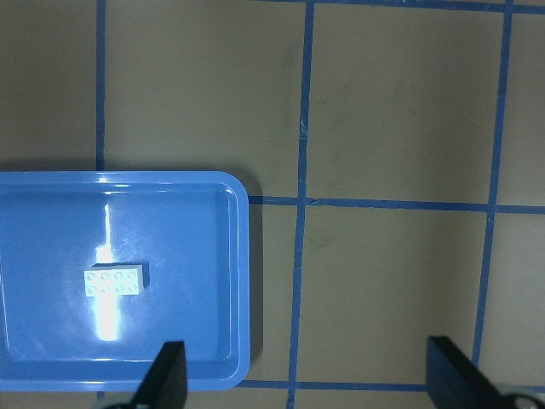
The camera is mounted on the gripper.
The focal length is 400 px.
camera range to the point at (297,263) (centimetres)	50
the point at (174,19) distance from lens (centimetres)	46
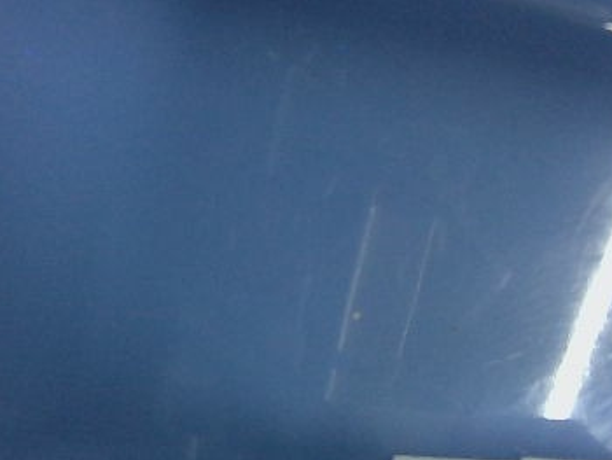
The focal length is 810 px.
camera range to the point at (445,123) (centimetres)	14
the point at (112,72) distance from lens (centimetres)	12
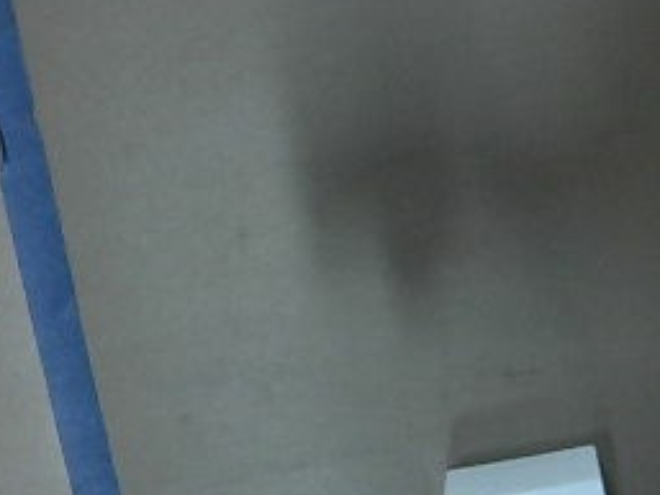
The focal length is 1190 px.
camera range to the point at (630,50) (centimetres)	23
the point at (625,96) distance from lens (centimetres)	23
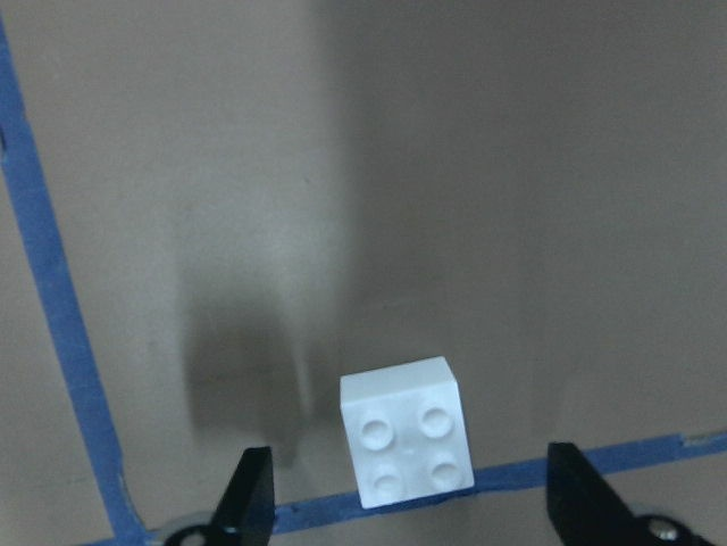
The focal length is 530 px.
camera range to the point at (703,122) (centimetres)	15
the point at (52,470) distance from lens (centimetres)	16
